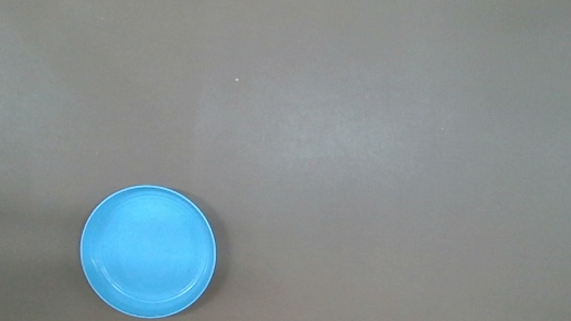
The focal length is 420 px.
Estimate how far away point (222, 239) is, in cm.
62.8
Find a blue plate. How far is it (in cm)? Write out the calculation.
Position in the image: (147, 248)
Edges: (81, 251), (215, 251)
Size in pixels = 215 − 81 = 134 px
Real size ≈ 19.6 cm
Depth = focal length × real size ÷ size in pixels = 420 × 19.6 ÷ 134 = 61.4 cm
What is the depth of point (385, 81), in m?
0.606
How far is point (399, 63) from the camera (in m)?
0.604
